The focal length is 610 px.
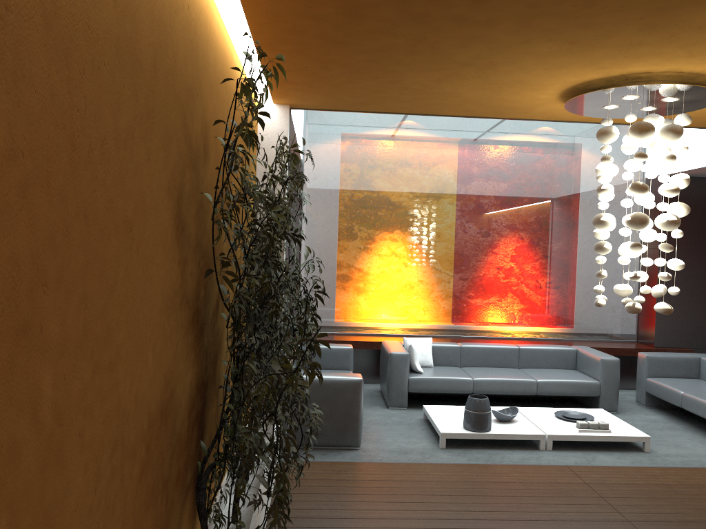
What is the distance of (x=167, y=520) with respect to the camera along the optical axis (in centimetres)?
232

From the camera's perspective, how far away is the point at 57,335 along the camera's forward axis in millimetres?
1279

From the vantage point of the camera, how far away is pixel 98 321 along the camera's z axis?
1517mm

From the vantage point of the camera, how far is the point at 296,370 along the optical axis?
2.28 meters

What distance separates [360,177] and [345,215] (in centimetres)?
58

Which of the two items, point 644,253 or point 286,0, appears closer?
point 286,0

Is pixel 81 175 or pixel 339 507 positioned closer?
pixel 81 175

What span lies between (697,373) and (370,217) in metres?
4.64

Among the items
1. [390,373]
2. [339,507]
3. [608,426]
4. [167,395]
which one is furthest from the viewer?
[390,373]

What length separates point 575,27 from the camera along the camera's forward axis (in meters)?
3.09

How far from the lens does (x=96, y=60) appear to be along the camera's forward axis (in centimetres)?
145

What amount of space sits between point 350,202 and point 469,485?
481cm

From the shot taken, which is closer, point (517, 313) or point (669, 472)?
point (669, 472)

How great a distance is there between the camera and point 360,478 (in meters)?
4.87

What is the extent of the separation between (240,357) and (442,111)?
3034 millimetres

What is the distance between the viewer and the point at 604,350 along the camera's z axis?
27.5 ft

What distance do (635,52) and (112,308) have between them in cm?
315

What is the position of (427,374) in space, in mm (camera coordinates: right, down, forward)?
(879, 1292, 7184)

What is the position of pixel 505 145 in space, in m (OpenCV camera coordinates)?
(2.19, -1.71, 8.81)

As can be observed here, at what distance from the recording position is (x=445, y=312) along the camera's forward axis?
883 centimetres

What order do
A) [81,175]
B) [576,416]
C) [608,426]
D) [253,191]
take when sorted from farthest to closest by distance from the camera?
[576,416] > [608,426] > [253,191] > [81,175]

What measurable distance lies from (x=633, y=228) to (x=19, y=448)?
3.84 m

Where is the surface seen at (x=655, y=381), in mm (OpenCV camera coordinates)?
(3614, 1397, 7309)
